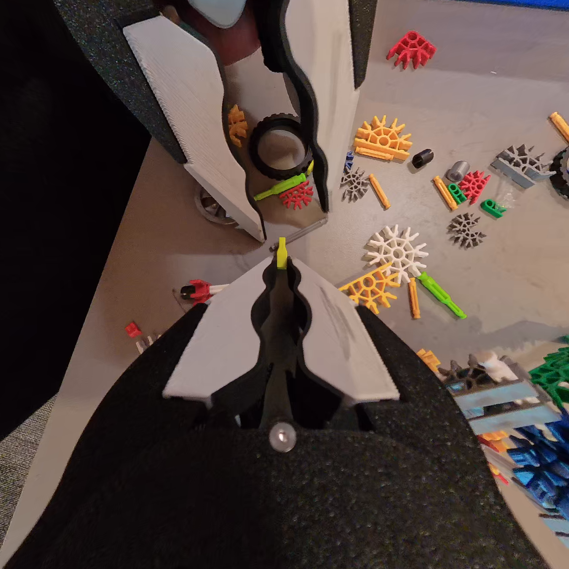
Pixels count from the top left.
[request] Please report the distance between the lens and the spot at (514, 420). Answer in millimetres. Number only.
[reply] 81
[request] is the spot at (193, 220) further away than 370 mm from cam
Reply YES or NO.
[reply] NO
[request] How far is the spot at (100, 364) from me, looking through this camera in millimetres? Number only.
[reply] 149
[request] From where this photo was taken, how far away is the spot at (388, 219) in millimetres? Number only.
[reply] 159
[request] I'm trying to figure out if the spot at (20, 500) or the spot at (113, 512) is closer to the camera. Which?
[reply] spot at (113, 512)
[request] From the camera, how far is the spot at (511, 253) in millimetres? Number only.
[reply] 155
